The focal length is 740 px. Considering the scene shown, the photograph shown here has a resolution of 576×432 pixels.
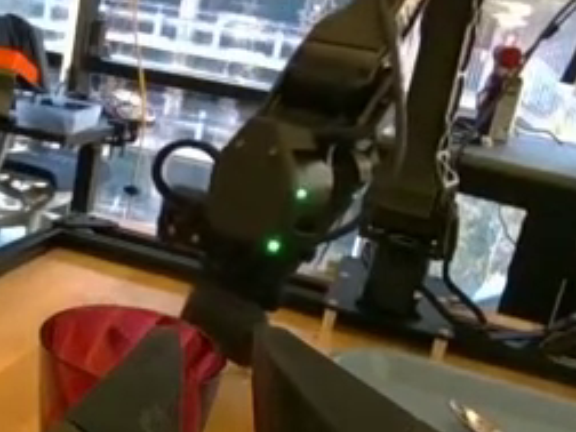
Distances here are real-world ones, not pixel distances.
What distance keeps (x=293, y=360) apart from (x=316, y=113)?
43.1 cm

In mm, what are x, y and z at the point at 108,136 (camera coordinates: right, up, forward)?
(-554, 247, 2228)

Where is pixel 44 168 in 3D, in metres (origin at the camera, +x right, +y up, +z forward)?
(-0.858, 0.171, 2.509)

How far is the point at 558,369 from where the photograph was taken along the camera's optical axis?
2.462ft

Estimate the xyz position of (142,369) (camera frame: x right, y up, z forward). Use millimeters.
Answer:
(-18, -19, 87)

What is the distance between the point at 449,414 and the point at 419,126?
0.26 m

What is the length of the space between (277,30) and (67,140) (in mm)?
1344

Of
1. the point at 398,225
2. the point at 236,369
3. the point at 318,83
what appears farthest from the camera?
the point at 398,225

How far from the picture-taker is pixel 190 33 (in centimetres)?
311.9

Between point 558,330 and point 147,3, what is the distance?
2.69m

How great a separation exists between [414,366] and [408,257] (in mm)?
136

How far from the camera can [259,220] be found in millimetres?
463

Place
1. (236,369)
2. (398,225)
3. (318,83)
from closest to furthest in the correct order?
(318,83)
(236,369)
(398,225)

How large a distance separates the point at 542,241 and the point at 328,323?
0.54m

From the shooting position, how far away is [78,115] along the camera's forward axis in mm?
2065

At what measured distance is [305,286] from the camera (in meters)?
0.81

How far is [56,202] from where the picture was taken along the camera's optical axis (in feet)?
8.49

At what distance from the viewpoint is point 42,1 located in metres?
3.07

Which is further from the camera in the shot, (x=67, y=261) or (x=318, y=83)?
(x=67, y=261)

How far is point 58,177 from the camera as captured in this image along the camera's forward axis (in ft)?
8.25

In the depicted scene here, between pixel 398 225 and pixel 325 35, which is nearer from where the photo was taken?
pixel 325 35

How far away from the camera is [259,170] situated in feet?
1.53
